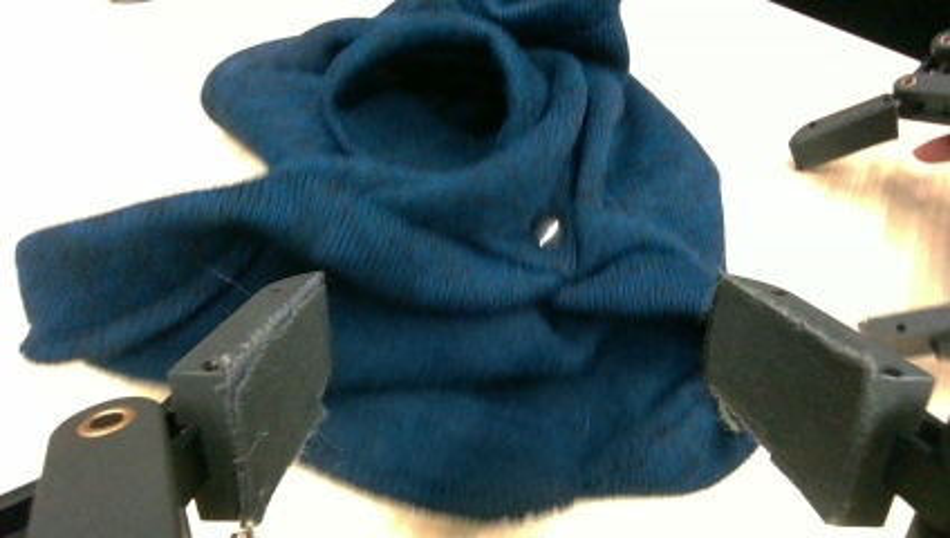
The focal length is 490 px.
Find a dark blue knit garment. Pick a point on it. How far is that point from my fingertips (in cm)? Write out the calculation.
Where the fingertips would meet: pixel (516, 301), depth ≈ 11.4 cm
Dark blue knit garment: pixel (471, 258), depth ≈ 16.3 cm
Ahead = object depth - fingertip depth = 16.3 - 11.4 = 4.9 cm
Right of the fingertips ≈ -1.1 cm
Down from the fingertips ≈ -1.1 cm
Total distance = sqrt(ahead^2 + right^2 + down^2) = sqrt(4.9^2 + (-1.1)^2 + (-1.1)^2) = 5.1 cm
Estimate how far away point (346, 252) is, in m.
0.153
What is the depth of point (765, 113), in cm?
26.5
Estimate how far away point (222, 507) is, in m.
0.068
